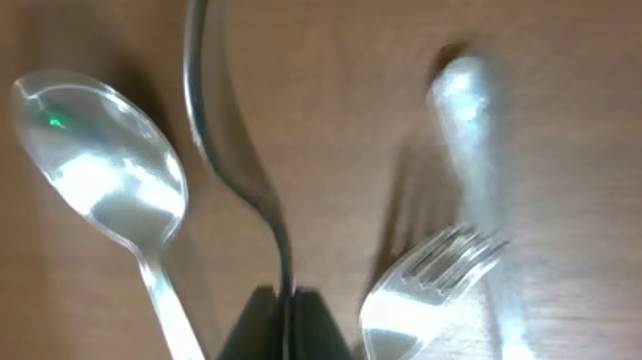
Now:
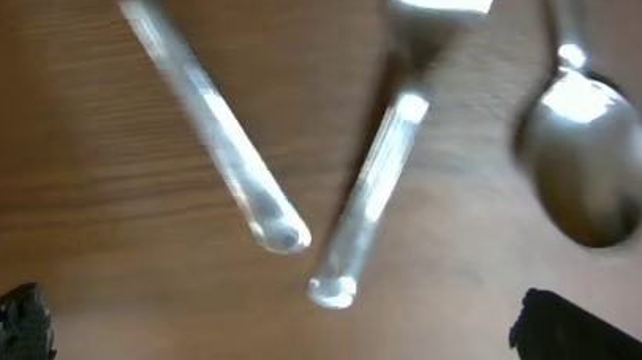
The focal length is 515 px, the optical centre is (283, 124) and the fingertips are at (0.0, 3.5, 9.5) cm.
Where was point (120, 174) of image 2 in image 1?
out of view
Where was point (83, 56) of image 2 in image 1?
[100, 306]
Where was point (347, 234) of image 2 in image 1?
out of view
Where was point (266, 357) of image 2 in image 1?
out of view
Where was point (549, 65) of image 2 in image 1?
out of view
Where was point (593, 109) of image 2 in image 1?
out of view
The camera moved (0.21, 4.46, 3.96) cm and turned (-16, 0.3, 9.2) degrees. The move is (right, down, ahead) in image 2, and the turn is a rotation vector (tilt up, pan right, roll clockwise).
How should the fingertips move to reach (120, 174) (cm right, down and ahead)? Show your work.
Same point in image 1: out of view, so can't triangulate
Depth by eye ≈ 19.1 cm
Right of the camera = (x - centre x) * depth / focal length = (120 - 283) * 19.1 / 515 = -6.0 cm
Down from the camera = (y - centre y) * depth / focal length = (174 - 124) * 19.1 / 515 = 1.9 cm
From the fingertips = (right, down, depth) - fingertips = (-6.0, 1.9, 19.1) - (0.0, 3.5, 9.5) = (-6.0, -1.6, 9.6) cm
If I closed now, would that point be between the fingertips? no
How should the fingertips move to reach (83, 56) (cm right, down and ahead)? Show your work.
Same point in image 1: (100, 306)
Lens distortion: small
Corrected for the turn = (100, 306) rotated by (16, -0.3, -9.2) degrees = (127, 181)
Shift in y = 181 - 56 = 125 px
Pixels from centre = 181 - 124 = 57 px
Depth = (focal length * move down - pixels from centre * move ahead) / shift = (515 * 4.46 - 57 * 3.96) / 125 = (2296.9 - 225.72) / 125 = 2071.18 / 125 = 16.6 cm
Right of the camera = (x - centre x) * depth / focal length = (83 - 283) * 16.6 / 515 = -6.4 cm
Down from the camera = (y - centre y) * depth / focal length = (56 - 124) * 16.6 / 515 = -2.2 cm
From the fingertips = (right, down, depth) - fingertips = (-6.4, -2.2, 16.6) - (0.0, 3.5, 9.5) = (-6.4, -5.7, 7.1) cm
If I closed now, would that point be between the fingertips? no
